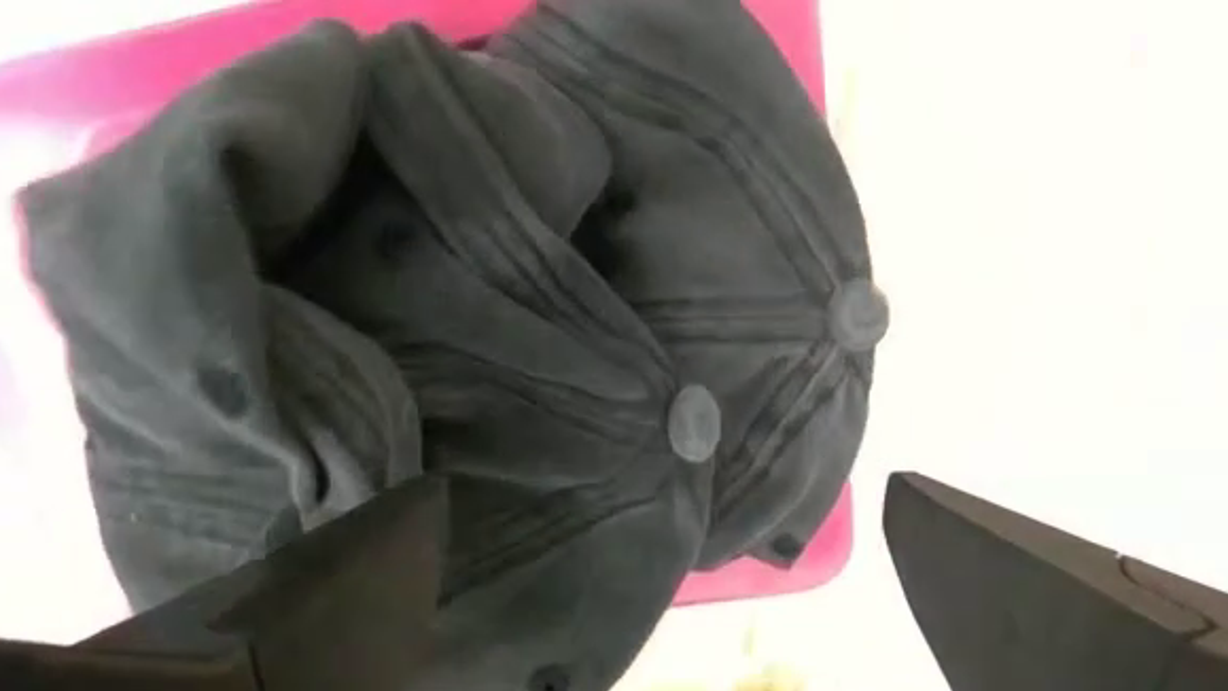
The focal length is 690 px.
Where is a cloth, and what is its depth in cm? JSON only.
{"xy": [484, 266], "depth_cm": 13.5}
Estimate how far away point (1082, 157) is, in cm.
22.5
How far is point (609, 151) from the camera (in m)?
0.16
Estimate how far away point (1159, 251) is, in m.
0.23
